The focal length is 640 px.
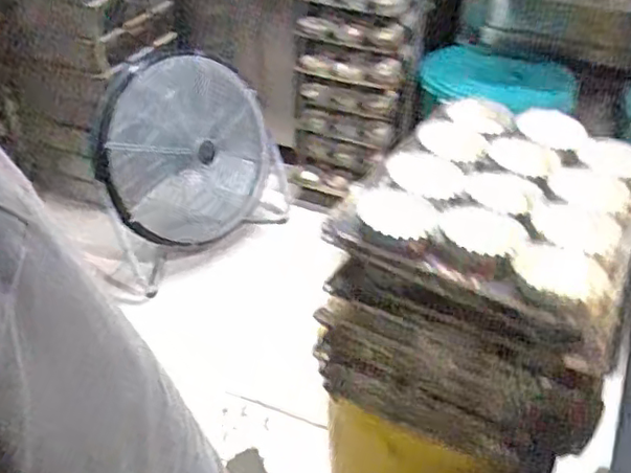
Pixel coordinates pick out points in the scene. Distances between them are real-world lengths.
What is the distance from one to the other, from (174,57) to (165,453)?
1654 millimetres

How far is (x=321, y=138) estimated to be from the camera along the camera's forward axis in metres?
1.932

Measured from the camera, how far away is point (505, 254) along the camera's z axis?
691 millimetres

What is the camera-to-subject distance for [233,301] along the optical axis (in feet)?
7.379

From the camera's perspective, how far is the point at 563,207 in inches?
30.85

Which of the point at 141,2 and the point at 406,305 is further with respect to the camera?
the point at 141,2

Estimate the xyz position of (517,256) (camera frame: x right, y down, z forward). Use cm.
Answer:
(22.0, 2.2, 68.8)

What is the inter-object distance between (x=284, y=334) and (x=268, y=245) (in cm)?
32.2

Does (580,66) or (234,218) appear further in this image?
(234,218)

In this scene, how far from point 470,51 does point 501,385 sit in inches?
51.93

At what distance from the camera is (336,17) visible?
5.681ft

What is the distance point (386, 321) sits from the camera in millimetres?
763

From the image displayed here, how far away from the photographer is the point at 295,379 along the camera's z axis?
86.84 inches

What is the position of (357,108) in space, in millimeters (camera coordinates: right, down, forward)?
(120, -365, 1831)

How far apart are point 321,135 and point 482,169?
1.117 metres

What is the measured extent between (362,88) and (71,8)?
77.4cm

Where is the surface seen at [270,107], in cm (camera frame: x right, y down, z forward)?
(-13.9, -40.0, 199.7)

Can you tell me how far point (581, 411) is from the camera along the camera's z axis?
708 mm

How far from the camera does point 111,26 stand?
172.7 cm

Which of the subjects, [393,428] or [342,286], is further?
[393,428]

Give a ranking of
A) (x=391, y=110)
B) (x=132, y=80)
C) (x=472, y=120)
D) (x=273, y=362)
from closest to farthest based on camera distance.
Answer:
(x=472, y=120) < (x=132, y=80) < (x=391, y=110) < (x=273, y=362)

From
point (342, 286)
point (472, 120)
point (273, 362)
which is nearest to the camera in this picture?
point (342, 286)

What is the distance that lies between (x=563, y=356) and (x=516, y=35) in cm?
140.9
